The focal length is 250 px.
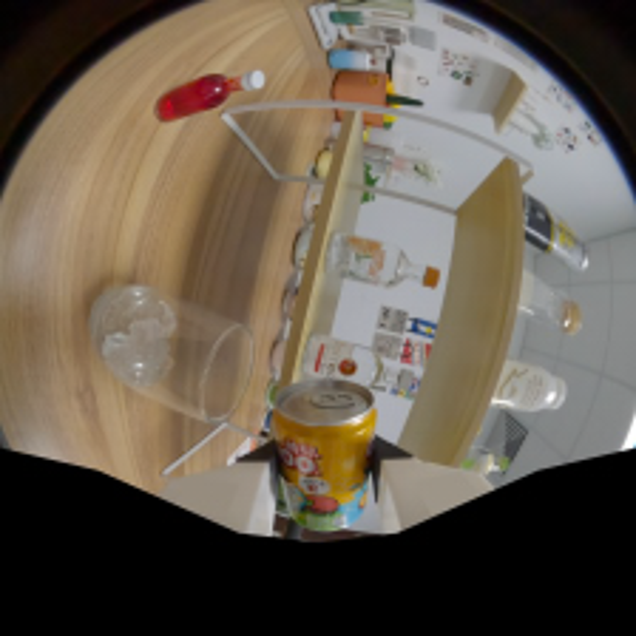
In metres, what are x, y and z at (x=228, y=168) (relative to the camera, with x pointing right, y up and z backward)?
(-0.114, 0.192, -0.258)

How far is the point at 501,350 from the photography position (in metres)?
0.159

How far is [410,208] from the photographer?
6.008 feet

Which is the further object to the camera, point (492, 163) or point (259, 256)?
point (492, 163)

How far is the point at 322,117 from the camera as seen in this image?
1.579 feet

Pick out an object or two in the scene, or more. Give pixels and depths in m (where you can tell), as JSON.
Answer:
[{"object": "counter", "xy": [129, 200], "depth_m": 0.140}, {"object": "orange can", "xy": [325, 452]}, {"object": "ice-filled glass", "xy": [171, 350]}]

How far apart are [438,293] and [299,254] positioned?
5.345 ft

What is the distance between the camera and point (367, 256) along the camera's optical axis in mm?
187

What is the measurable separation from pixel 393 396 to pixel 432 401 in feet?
6.078

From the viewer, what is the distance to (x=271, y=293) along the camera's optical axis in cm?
53.1

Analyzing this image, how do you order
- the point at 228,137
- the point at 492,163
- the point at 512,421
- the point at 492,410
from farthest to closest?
1. the point at 492,410
2. the point at 512,421
3. the point at 492,163
4. the point at 228,137

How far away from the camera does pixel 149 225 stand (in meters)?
0.175

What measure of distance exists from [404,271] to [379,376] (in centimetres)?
9.1

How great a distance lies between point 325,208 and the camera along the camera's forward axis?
17.7cm

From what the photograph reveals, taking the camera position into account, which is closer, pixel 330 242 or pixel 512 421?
pixel 330 242

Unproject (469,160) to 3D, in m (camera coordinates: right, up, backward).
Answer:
(0.844, 0.888, -0.955)

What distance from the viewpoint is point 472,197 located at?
259 mm
